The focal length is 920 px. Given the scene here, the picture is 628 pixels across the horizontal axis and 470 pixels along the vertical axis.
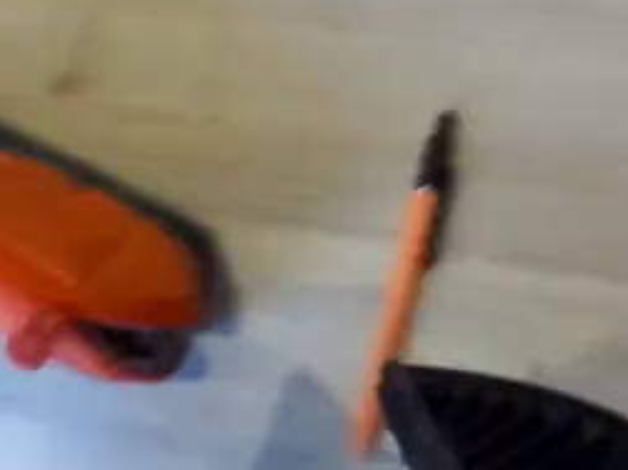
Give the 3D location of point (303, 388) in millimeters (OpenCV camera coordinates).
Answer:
(-5, 67, 398)

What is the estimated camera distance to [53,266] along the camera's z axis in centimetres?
34.6

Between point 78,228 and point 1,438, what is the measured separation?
12.8 cm

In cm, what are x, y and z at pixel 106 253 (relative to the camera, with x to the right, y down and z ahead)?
(-8.3, 0.7, 36.0)

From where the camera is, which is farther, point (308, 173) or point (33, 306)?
point (308, 173)

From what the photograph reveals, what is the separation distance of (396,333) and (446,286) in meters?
0.029

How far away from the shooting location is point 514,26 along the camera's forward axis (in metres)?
0.404

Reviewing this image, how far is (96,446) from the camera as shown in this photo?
41.2 centimetres

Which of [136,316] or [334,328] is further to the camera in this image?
[334,328]

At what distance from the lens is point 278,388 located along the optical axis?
15.73 inches

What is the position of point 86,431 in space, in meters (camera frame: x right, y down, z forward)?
(-0.106, 0.092, 0.414)

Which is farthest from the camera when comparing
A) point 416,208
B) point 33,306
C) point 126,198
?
point 126,198

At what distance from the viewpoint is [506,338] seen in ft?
1.261

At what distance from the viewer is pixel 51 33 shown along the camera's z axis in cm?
44.6

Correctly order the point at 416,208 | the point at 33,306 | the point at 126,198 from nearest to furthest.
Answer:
the point at 33,306, the point at 416,208, the point at 126,198

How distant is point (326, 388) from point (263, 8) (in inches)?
6.86

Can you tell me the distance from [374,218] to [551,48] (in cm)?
9.8

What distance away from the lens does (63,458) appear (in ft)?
1.361

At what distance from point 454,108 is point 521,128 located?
1.12 inches

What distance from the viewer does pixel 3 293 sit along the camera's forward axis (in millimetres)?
344

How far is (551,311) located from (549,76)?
0.096 m

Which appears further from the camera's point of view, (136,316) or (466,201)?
(466,201)

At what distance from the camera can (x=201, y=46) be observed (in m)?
0.430
